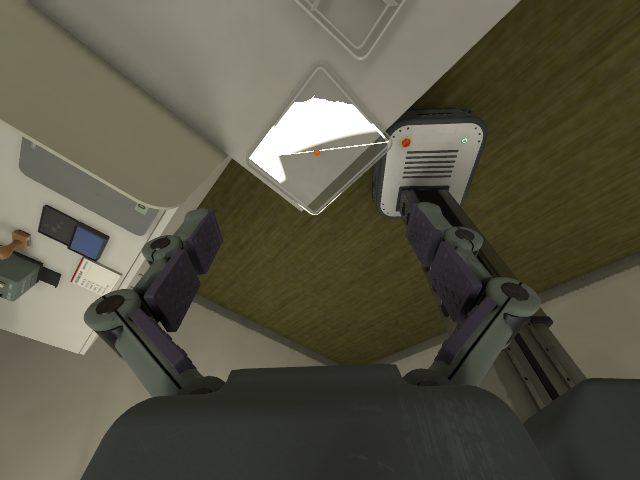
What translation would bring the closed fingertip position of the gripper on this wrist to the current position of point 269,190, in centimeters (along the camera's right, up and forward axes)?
(-29.1, 27.8, 130.0)

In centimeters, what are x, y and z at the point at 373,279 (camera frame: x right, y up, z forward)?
(40.5, -29.9, 187.1)

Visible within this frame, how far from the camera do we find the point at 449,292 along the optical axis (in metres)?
0.10

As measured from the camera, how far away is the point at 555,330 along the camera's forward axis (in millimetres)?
1711

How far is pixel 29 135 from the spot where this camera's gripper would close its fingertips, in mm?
384

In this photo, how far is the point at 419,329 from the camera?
2257mm

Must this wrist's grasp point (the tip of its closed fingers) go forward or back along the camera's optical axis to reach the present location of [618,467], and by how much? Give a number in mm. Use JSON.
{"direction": "forward", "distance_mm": 115}

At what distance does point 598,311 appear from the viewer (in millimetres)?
1605

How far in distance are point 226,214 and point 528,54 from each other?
65.07 inches

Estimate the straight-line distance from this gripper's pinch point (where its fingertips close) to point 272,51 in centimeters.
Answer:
44.5

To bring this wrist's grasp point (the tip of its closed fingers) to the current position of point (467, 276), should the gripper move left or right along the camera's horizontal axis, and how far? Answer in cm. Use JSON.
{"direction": "right", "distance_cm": 5.7}

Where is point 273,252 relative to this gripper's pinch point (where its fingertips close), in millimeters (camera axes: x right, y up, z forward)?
(-324, -98, 1600)

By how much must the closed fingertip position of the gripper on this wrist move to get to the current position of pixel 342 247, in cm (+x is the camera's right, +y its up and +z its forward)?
(15.7, -6.1, 154.7)

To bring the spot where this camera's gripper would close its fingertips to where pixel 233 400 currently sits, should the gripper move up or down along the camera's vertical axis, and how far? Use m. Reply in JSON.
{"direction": "down", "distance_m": 0.041}

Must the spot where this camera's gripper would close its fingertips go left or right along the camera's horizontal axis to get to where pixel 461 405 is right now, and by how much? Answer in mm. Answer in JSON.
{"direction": "right", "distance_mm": 29}

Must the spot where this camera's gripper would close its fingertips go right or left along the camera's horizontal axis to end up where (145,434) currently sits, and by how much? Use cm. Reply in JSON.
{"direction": "left", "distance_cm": 2.6}

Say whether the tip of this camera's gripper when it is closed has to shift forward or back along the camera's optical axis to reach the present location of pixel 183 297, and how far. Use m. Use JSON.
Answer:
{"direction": "back", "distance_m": 0.038}

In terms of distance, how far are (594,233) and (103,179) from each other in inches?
91.73

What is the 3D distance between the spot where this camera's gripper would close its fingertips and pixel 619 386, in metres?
0.44

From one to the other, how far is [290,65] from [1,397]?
1.89 metres
